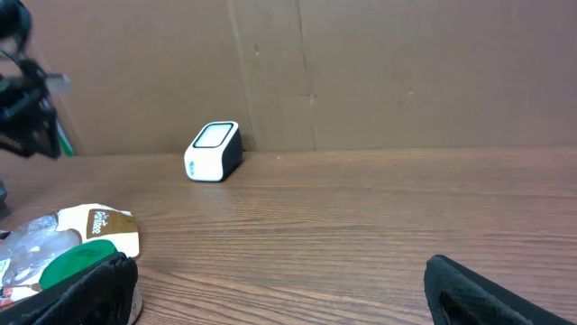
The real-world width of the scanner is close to 120 mm.
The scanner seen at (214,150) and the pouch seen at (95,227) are 240 mm apart.
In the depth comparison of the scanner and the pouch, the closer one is the pouch.
